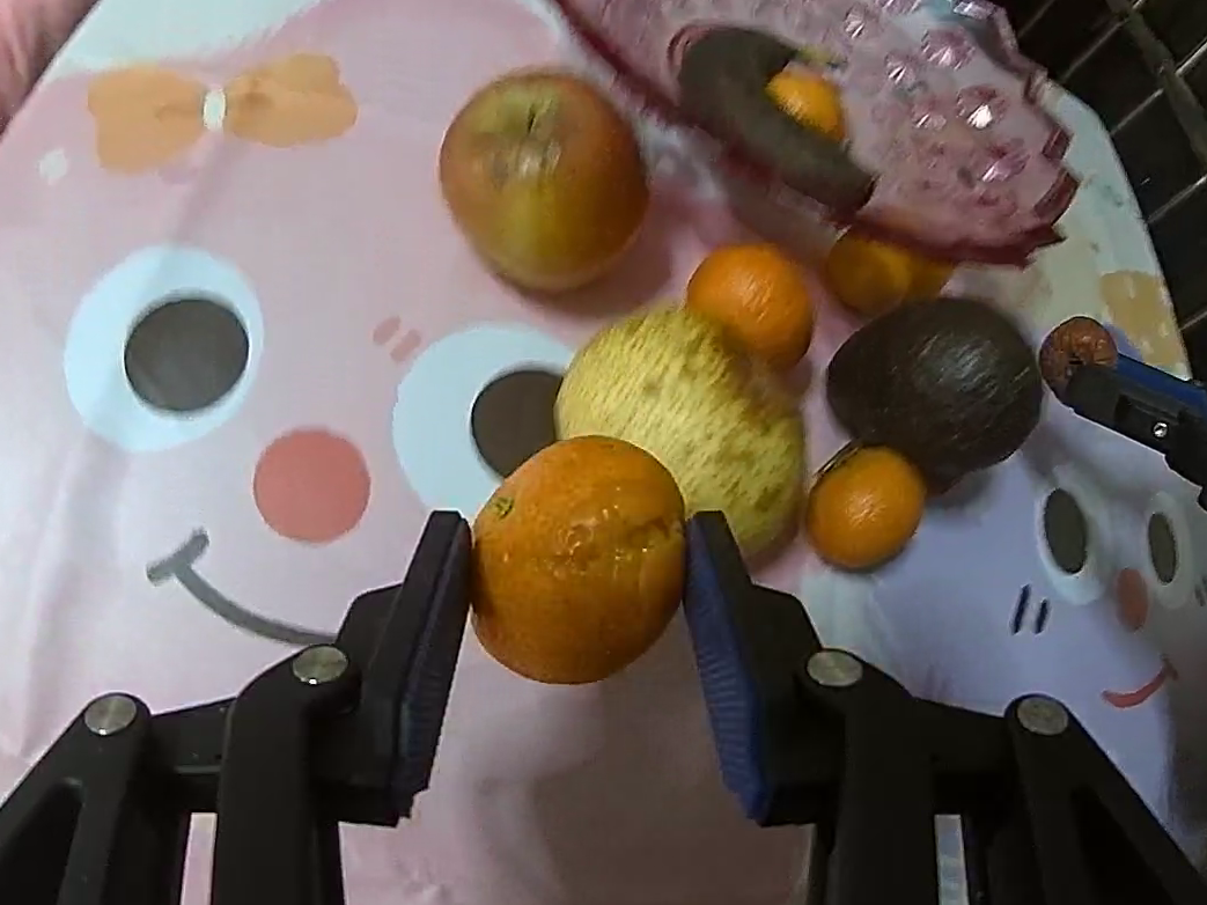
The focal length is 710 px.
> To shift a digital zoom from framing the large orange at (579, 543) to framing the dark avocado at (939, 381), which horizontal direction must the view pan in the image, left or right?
Right
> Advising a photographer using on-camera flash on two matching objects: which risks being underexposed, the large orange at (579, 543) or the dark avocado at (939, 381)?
The dark avocado
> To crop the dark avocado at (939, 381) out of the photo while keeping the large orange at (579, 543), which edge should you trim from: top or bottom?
Top
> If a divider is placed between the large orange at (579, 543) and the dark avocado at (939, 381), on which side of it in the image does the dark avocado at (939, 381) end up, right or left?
Right
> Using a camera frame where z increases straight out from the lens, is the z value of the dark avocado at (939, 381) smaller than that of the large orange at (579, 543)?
No
